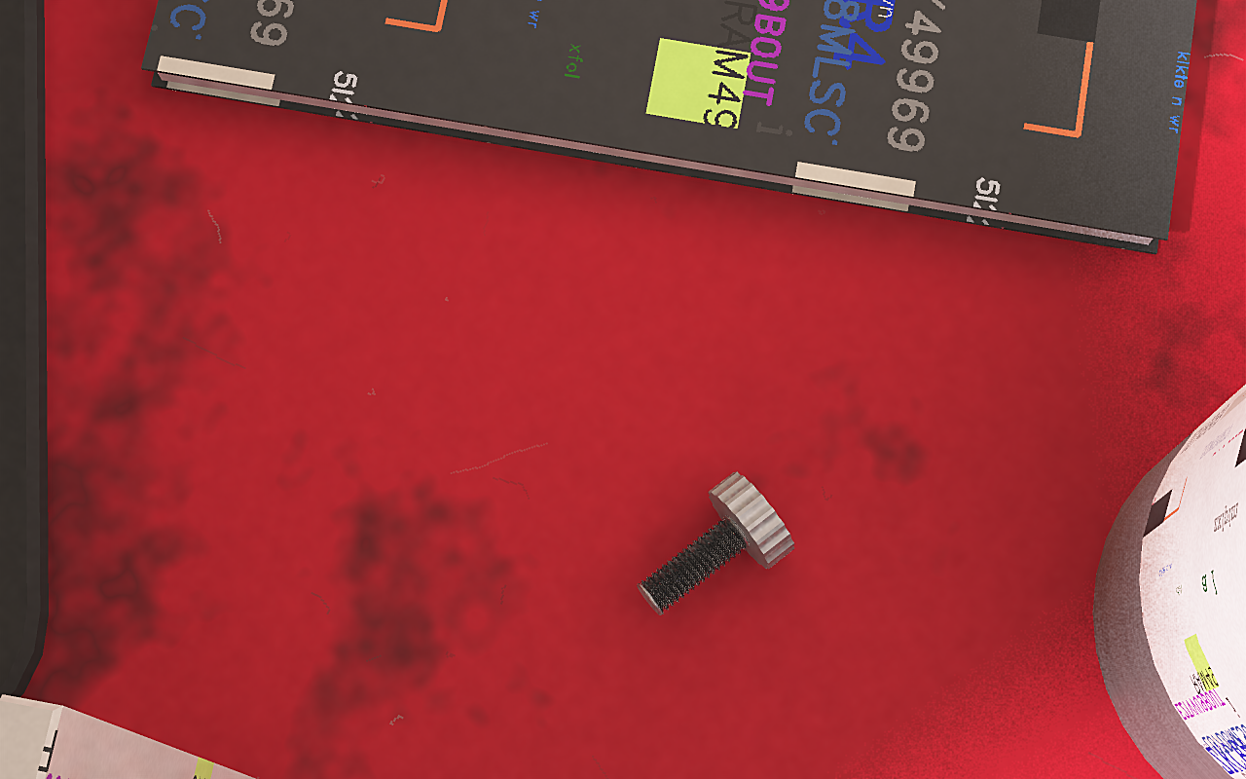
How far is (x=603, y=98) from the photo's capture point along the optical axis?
43.1cm

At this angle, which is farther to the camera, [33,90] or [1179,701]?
[33,90]

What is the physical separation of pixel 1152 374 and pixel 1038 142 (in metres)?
0.053

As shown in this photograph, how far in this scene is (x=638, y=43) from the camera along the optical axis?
1.424 feet

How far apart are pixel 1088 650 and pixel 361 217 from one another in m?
0.173

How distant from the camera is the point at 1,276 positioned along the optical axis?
422 mm

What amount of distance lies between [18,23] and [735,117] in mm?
151

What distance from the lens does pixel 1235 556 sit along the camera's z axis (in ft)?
1.034

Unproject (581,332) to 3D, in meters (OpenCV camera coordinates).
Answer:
(-0.009, -0.012, 0.429)

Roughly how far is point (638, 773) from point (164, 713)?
0.308 feet

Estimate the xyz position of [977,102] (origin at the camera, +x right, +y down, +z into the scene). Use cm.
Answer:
(7.3, -5.9, 43.0)

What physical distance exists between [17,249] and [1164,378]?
0.773 ft

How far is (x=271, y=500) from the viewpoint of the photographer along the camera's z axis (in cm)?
42.1

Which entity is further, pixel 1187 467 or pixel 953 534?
pixel 953 534

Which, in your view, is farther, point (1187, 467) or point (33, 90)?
point (33, 90)

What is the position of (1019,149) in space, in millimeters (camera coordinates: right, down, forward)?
(81, -49, 428)

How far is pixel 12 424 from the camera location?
16.33 inches

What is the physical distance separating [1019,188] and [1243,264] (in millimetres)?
50

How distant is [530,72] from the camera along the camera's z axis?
1.419ft

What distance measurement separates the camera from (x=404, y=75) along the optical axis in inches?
17.03

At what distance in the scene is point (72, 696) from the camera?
1.349 feet
